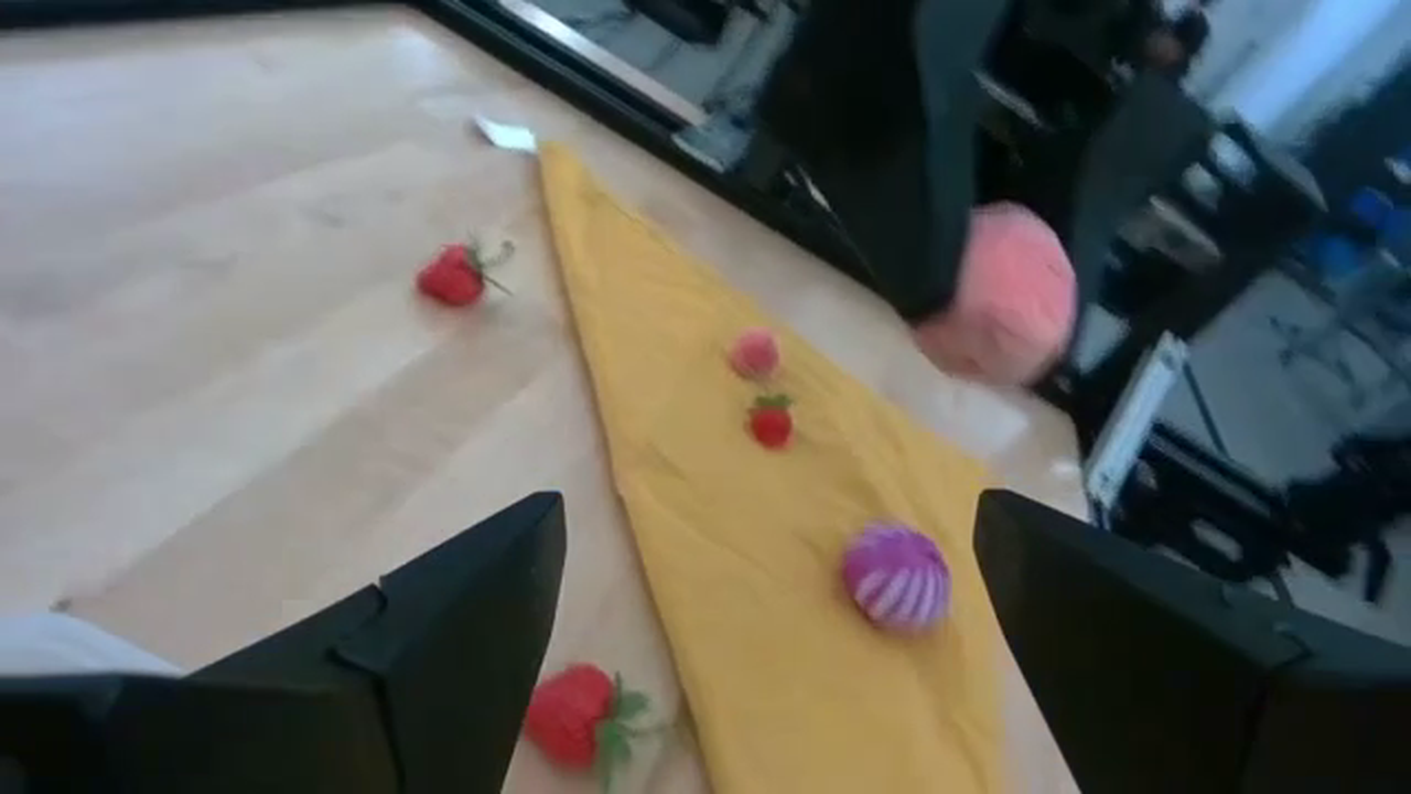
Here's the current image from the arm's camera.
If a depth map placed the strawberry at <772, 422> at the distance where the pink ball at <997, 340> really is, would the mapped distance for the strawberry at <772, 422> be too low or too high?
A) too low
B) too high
A
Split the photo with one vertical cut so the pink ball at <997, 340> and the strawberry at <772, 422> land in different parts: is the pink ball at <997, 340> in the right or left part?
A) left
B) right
B
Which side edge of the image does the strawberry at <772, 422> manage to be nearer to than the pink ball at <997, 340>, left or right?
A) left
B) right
A
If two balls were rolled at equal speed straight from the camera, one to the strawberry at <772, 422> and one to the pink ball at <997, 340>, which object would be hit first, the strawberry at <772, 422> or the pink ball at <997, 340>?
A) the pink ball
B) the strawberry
A
